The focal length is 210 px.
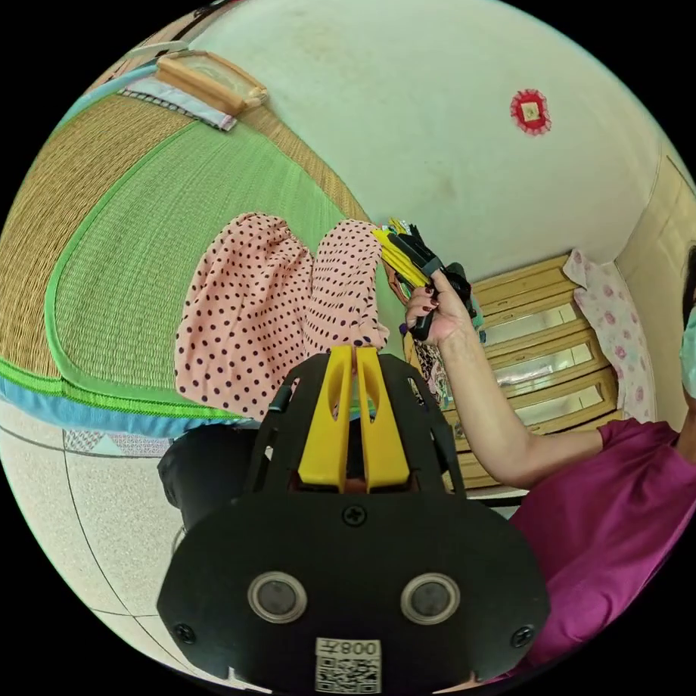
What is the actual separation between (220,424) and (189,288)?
23.7cm

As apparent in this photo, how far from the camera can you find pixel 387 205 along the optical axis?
1349 millimetres

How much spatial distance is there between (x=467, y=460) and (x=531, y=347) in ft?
4.93

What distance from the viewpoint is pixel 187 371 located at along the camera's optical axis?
25.2 centimetres

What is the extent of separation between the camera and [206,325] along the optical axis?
0.940ft

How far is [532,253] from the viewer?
1.76 metres

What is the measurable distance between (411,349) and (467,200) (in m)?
1.28

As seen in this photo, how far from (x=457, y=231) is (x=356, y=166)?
1072 mm

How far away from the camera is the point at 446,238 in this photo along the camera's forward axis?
1.68 m

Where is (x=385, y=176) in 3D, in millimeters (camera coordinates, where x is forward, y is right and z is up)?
(1120, 233, 1124)

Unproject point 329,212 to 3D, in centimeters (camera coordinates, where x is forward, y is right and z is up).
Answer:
(87.8, -9.1, 63.3)

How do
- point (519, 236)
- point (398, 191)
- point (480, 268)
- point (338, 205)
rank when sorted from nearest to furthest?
1. point (338, 205)
2. point (398, 191)
3. point (519, 236)
4. point (480, 268)

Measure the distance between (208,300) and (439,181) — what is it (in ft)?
5.30

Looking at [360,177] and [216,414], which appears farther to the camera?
[360,177]

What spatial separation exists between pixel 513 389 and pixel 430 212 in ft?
6.55

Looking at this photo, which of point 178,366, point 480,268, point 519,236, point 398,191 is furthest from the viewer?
point 480,268

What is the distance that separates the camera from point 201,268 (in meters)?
0.31

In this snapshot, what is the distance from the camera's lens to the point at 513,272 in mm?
2015

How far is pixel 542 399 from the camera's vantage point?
165.5 cm

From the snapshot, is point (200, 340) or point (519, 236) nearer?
point (200, 340)

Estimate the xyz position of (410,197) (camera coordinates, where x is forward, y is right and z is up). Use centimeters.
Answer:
(127.9, 44.0, 109.6)

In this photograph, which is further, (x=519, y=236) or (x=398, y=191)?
(x=519, y=236)

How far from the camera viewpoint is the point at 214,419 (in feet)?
0.97
